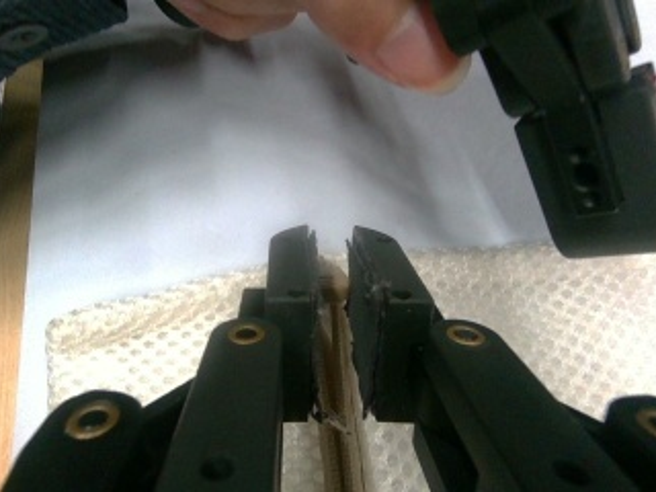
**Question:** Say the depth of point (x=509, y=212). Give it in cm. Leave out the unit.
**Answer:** 15.1

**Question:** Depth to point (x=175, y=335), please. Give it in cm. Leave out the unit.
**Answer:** 12.0

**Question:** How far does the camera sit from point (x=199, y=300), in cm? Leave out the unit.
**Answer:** 12.4

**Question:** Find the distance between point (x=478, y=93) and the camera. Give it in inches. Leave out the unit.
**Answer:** 6.8

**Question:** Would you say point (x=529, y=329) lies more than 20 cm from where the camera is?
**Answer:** Nope

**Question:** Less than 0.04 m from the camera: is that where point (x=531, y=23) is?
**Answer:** Nope

